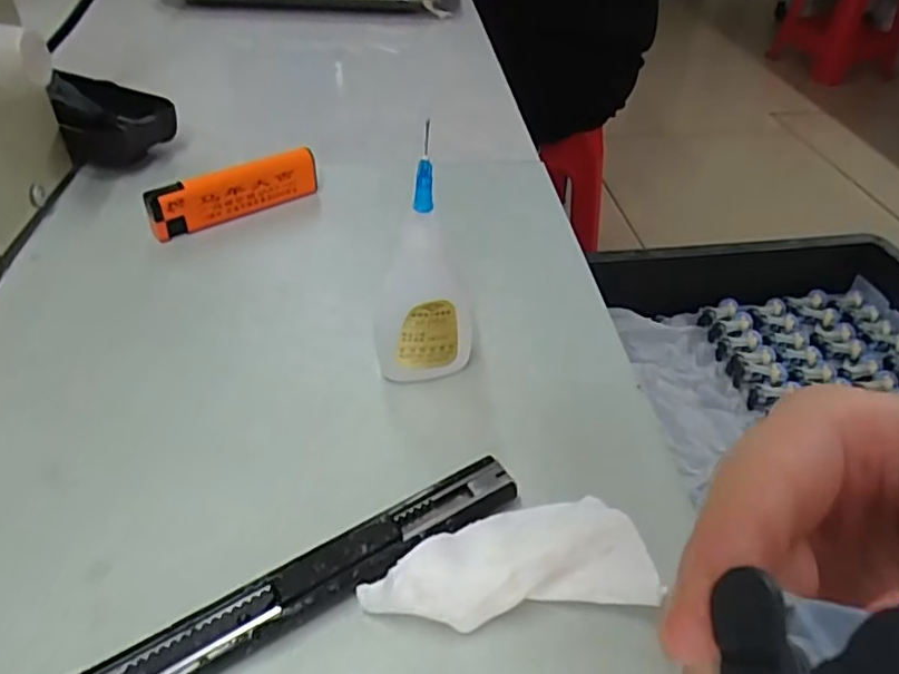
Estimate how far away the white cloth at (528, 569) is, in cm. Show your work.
Edge pixels: (356, 588), (646, 548)
True span ≈ 8.0 cm
Span in the image = sqrt((646 - 356)^2 + (588 - 548)^2) = 293 px
Focal length ≈ 670 px
Distance from the camera = focal length * true span / span in the image = 670 * 8.0 / 293 = 18.3 cm
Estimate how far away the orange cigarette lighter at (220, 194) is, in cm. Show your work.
Edge pixels: (147, 217), (315, 167)
True span ≈ 8.4 cm
Span in the image = sqrt((315 - 147)^2 + (217 - 167)^2) = 175 px
Distance from the camera = focal length * true span / span in the image = 670 * 8.4 / 175 = 32.2 cm
